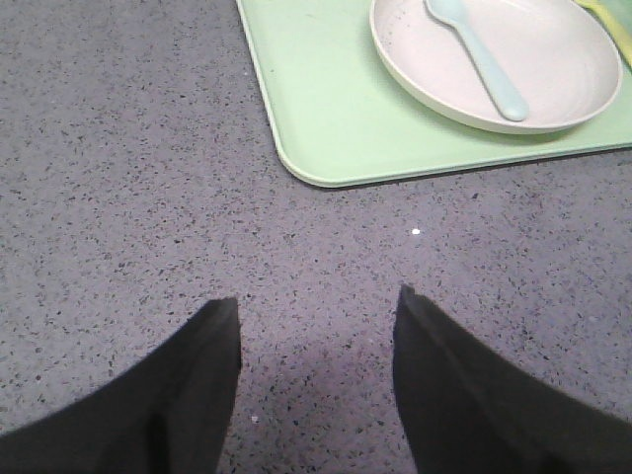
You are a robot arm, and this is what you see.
For this image, determine the depth of the spot at (542, 168).
Around 345 millimeters.
Which has the lower depth value, the spot at (451, 350) or the spot at (115, 338)?
The spot at (451, 350).
How far away from the viewer does the spot at (107, 306) sit?
Around 254 millimeters.
Tell me which of the spot at (346, 166) and the spot at (541, 444) is more distant from the lens.
The spot at (346, 166).
Estimate depth: the spot at (352, 448).
Around 231 millimeters.
If you stretched a string from the spot at (352, 448) straight to the spot at (542, 168), how long would it be?
Around 233 millimeters.
